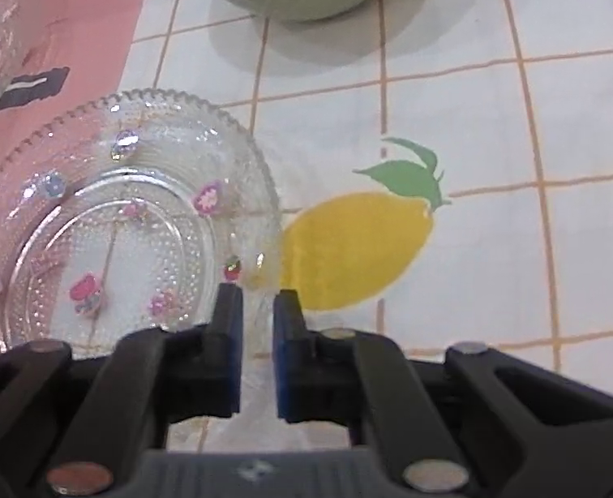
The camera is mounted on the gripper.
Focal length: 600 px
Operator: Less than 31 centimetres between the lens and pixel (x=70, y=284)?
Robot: yes
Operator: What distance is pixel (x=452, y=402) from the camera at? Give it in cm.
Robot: It's about 8.8 centimetres away.
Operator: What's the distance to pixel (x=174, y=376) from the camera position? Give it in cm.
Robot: Roughly 9.5 centimetres from the viewpoint.
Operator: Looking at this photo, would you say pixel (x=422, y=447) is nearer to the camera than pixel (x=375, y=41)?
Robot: yes
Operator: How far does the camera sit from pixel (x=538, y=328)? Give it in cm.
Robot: About 15.9 centimetres from the camera.
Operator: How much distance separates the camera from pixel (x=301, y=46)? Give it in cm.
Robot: Close to 23.1 centimetres.
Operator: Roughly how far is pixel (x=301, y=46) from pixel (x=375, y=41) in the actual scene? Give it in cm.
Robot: 3.1 centimetres or so.
